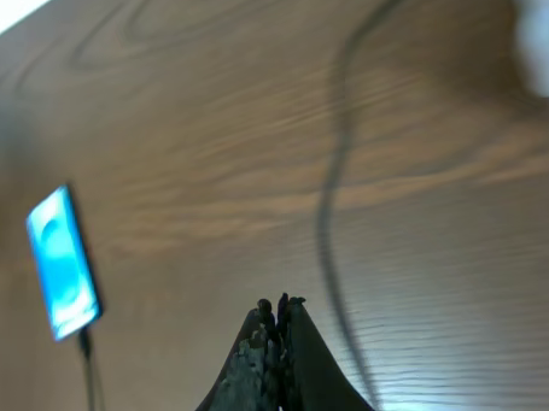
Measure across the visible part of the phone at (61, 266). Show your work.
True span ≈ 15.4 cm
Edge pixels: (44, 200), (79, 330)
Span in the image = √((79 - 44)² + (330 - 200)²) = 135 px
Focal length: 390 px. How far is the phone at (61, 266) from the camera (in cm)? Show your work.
Distance from the camera = focal length × true span / span in the image = 390 × 15.4 / 135 = 44.5 cm
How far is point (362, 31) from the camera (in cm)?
31.2
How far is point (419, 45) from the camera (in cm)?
29.2
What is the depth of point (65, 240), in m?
0.43
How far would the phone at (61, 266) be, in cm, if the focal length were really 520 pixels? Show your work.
Distance from the camera = focal length × true span / span in the image = 520 × 15.4 / 135 = 59.3 cm
